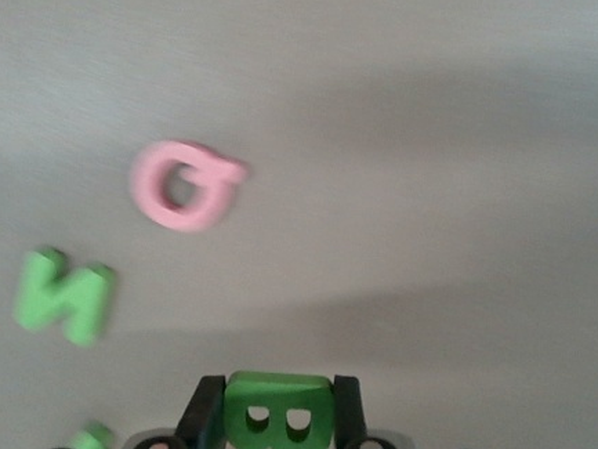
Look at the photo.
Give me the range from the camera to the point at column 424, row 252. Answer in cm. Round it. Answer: Looks like 20 cm.
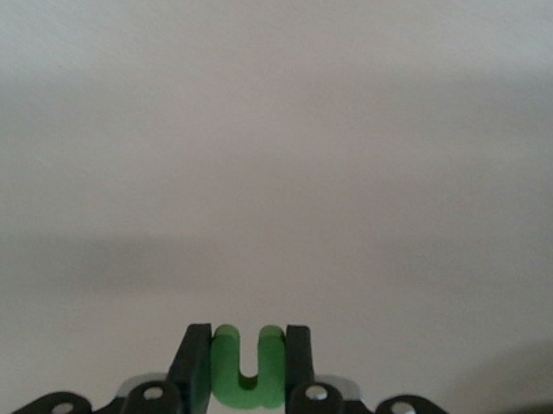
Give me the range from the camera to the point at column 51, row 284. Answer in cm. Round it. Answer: Looks like 28 cm.
